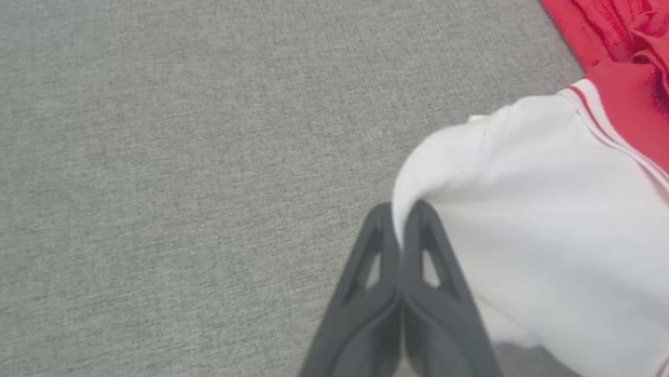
camera distance: the spot at [613, 335] less than the spot at [121, 77]?
Answer: yes
Camera distance of the spot at [55, 304]?
Answer: 21.3 cm
Quick sanity check: the spot at [446, 165] more than 9.4 cm out from the camera?
Answer: yes
Give me the range from the camera to the spot at [579, 268].
Answer: 12.8 cm
Roughly how far is the spot at [446, 165] from the spot at [117, 354] in the actual scene?
Answer: 14.7 cm
Tell me the distance from the viewpoint to the spot at [117, 354].
Answer: 20.3 cm
Find the depth of the spot at [667, 308].
Answer: 13.3 cm
